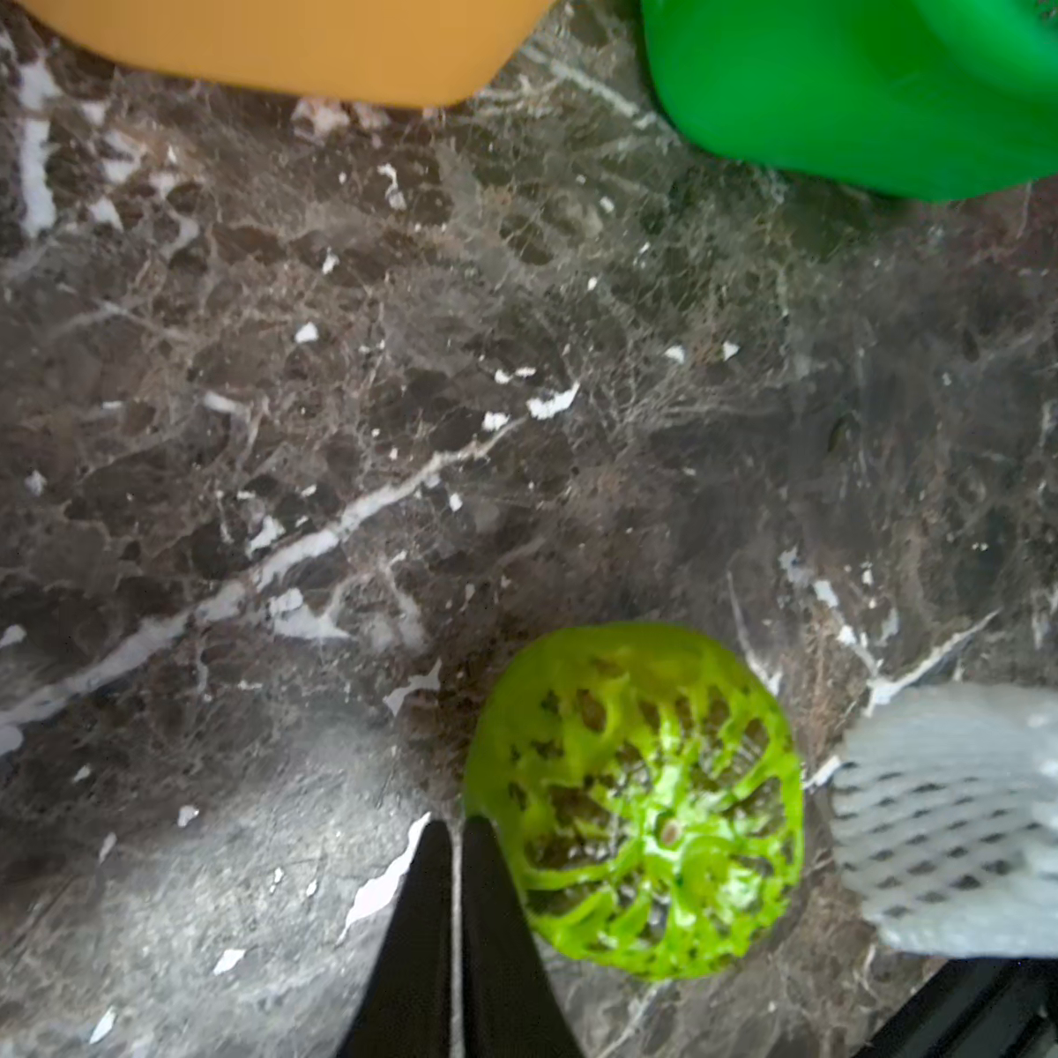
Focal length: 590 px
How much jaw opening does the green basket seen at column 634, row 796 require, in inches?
2.8 inches
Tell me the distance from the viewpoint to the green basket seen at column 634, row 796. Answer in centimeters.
11.4 centimeters
